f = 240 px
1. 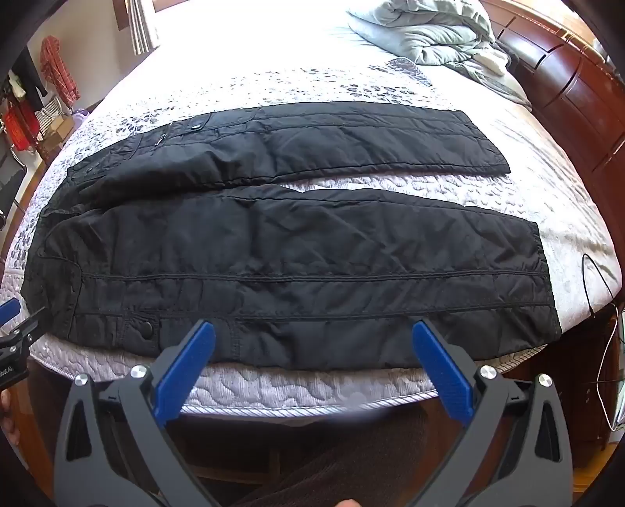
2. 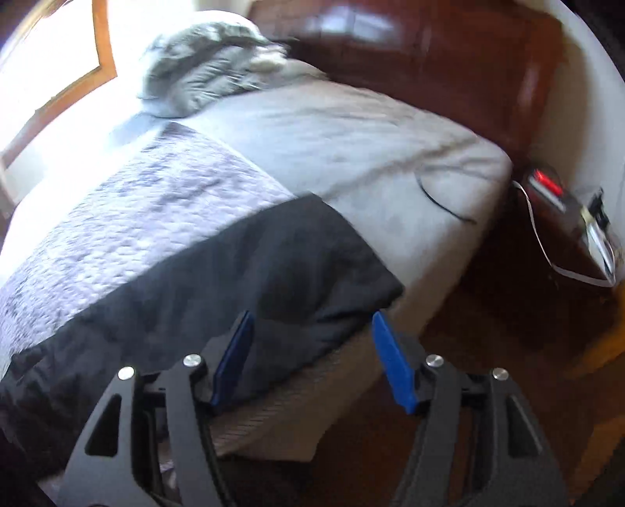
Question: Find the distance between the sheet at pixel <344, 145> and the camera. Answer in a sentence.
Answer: The distance from the camera to the sheet at pixel <344, 145> is 0.451 m.

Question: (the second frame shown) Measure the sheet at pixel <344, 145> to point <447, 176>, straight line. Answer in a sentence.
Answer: The distance of the sheet at pixel <344, 145> from point <447, 176> is about 0.216 m.

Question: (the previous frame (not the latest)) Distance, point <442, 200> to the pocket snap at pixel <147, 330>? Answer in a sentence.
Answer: The distance of point <442, 200> from the pocket snap at pixel <147, 330> is about 0.401 m.

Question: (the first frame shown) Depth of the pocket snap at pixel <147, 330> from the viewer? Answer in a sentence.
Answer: The pocket snap at pixel <147, 330> appears at a camera distance of 0.204 m.

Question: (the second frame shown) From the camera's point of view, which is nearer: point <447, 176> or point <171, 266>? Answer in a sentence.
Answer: Of point <171, 266> and point <447, 176>, the one nearer the lens is point <171, 266>.

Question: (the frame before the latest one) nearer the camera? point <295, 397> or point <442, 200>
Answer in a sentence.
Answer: Looking at point <295, 397> and point <442, 200>, the camera sits closer to point <295, 397>.

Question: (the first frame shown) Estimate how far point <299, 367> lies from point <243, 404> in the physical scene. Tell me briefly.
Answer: Straight-line distance, point <243, 404> to point <299, 367>: 0.069 m.

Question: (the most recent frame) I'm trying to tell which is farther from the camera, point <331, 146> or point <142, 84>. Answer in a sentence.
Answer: In terms of distance to the camera, between point <331, 146> and point <142, 84> the larger belongs to point <142, 84>.

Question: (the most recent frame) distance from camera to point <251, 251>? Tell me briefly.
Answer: The distance from the camera to point <251, 251> is 0.255 m.

